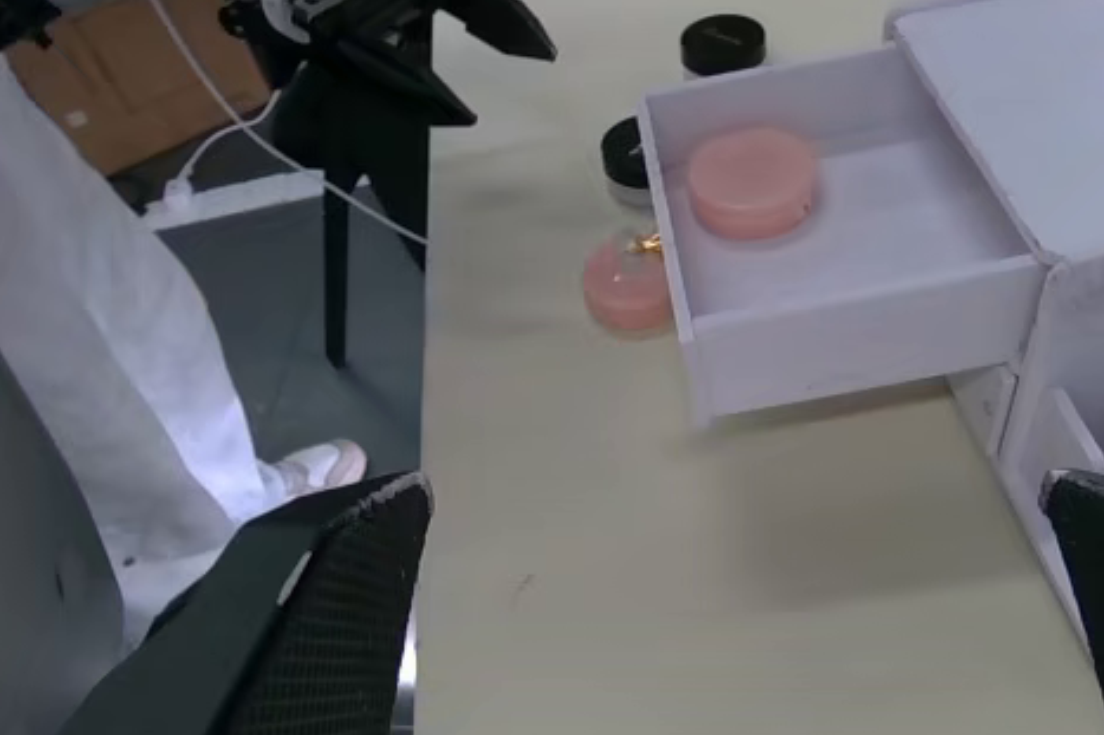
- required jaw opening for the round pink makeup sponge @ (750,176): 5.0 centimetres
- the round pink makeup sponge @ (750,176) observed depth: 37.5 centimetres
